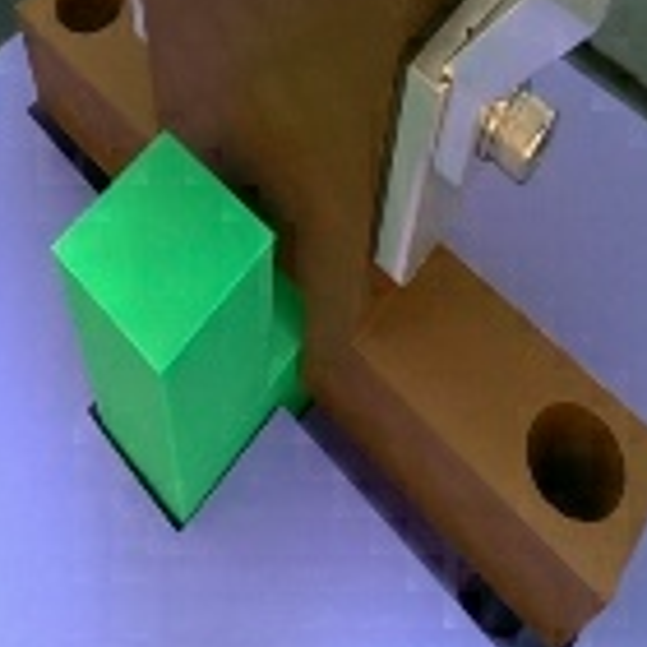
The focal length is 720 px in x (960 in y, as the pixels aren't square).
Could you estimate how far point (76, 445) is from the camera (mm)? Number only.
172

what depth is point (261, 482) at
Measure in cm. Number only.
17.3

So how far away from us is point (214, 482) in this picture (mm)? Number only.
172

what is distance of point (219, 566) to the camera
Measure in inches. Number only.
6.5

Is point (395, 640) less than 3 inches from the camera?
no

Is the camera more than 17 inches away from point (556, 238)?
no

